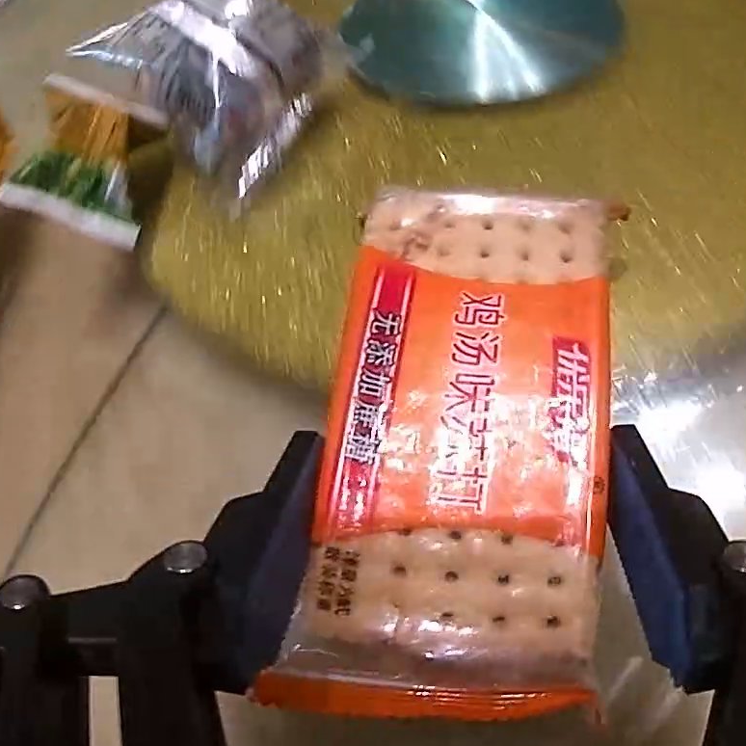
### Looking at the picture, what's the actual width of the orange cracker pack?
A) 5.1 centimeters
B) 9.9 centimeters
A)

